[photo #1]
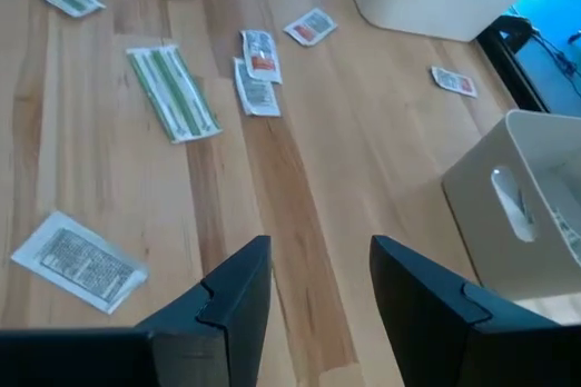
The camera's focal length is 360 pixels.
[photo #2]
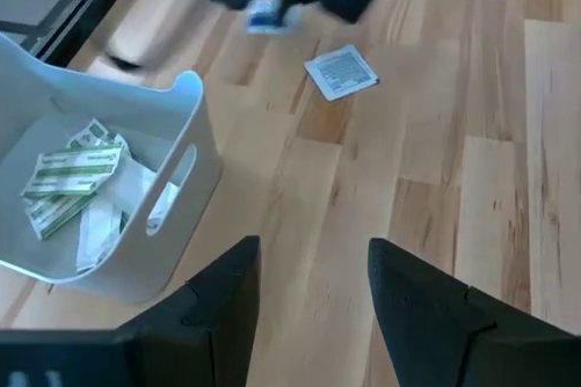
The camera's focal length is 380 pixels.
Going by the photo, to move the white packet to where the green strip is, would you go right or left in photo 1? Right.
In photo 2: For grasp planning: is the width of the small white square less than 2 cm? No.
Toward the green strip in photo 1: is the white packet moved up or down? Up.
